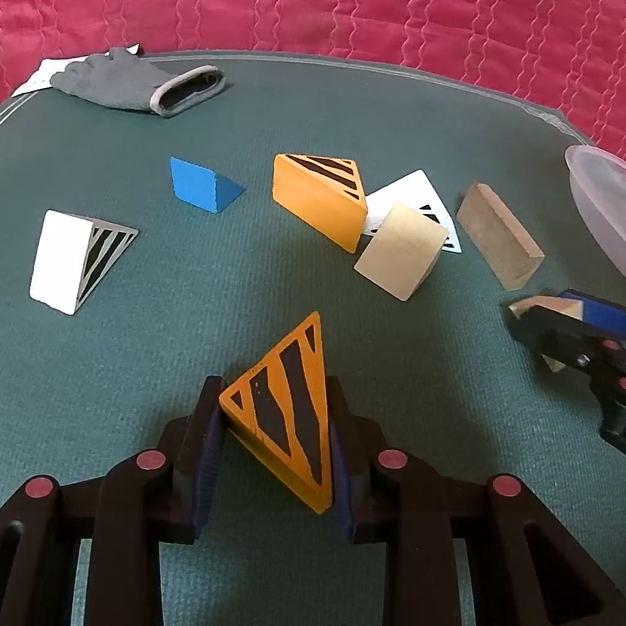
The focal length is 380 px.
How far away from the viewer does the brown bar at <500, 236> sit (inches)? The brown bar at <500, 236> sits 6.7 inches from the camera.
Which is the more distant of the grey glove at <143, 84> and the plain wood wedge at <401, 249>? In this photo, of the grey glove at <143, 84> and the plain wood wedge at <401, 249>, the more distant one is the grey glove.
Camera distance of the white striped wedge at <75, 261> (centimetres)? From the lens, the white striped wedge at <75, 261> is about 14.3 centimetres away.
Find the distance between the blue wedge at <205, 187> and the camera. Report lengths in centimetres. Measured from the camera, the blue wedge at <205, 187> is 18.3 centimetres away.
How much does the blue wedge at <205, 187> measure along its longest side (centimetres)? In the real world, the longest dimension of the blue wedge at <205, 187> is about 3.6 centimetres.
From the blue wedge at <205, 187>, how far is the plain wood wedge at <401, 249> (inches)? The distance separating the blue wedge at <205, 187> and the plain wood wedge at <401, 249> is roughly 3.9 inches.
